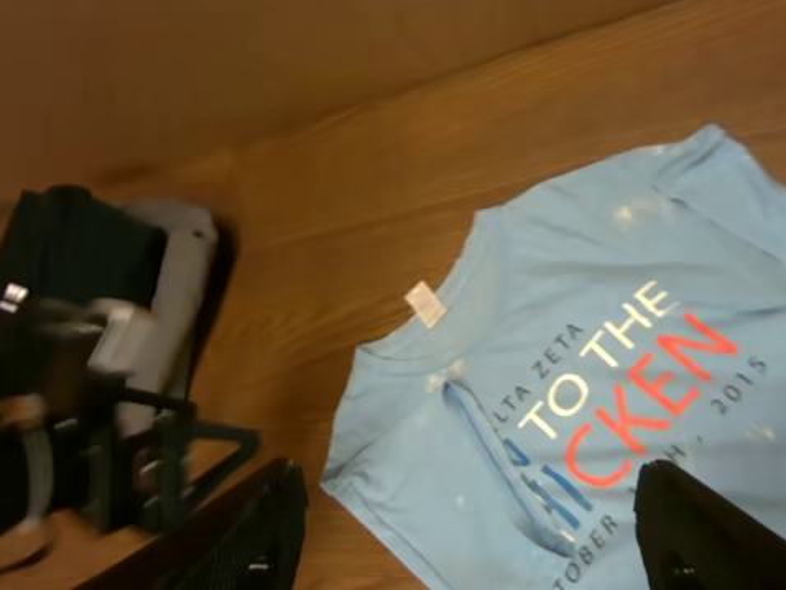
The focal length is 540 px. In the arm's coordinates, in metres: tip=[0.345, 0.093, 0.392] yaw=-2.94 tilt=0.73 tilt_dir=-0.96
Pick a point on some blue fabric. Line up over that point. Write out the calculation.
Blue fabric: at (655, 334)
Spot straight below the gripper: (625, 430)
Offset right in the image ≈ 0.030 m
Offset up in the image ≈ 0.084 m
Image right, in the arm's axes = (cos(yaw), sin(yaw)) = (cos(-2.94), sin(-2.94)) = (-0.980, -0.200)
Image up, in the arm's axes = (-sin(yaw), cos(yaw)) = (0.200, -0.980)
Move = offset right × image right + offset up × image up = 0.030 × (-0.980, -0.200) + 0.084 × (0.200, -0.980) = (-0.013, -0.088) m
New position = tip + move = (0.345, 0.093) + (-0.013, -0.088) = (0.332, 0.005) m
Length of the move = √((-0.013)² + (-0.088)²) = 0.089 m
Lined up to begin with (within 0.02 m)? 0.089 ≥ 0.02, so no
